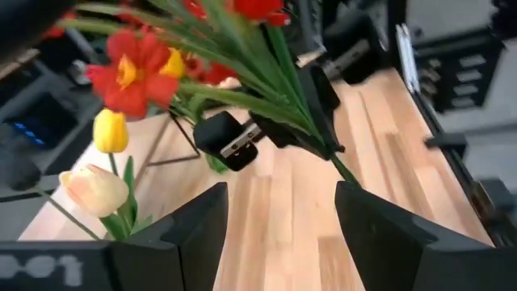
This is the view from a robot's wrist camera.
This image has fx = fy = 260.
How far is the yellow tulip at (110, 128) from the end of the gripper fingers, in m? 0.225 m
